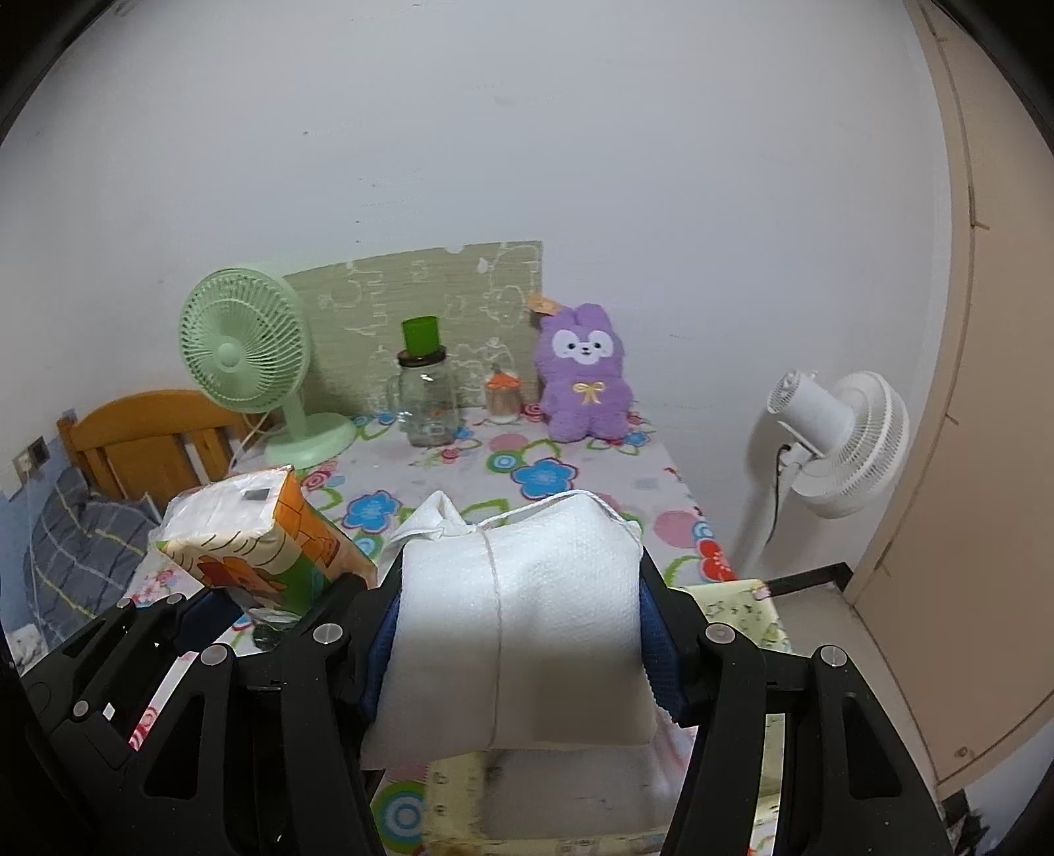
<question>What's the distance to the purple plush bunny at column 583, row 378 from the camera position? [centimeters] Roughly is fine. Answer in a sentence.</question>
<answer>From the lens, the purple plush bunny at column 583, row 378 is about 57 centimeters away.</answer>
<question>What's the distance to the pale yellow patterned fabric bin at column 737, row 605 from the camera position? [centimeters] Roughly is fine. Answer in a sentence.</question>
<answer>From the lens, the pale yellow patterned fabric bin at column 737, row 605 is about 23 centimeters away.</answer>
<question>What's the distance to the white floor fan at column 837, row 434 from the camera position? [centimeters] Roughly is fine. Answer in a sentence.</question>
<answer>From the lens, the white floor fan at column 837, row 434 is about 55 centimeters away.</answer>
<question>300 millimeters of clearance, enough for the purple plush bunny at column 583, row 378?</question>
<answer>yep</answer>
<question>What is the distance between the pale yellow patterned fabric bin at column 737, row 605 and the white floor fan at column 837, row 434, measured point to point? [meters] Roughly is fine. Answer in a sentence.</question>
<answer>The pale yellow patterned fabric bin at column 737, row 605 and the white floor fan at column 837, row 434 sit about 0.53 meters from each other.</answer>
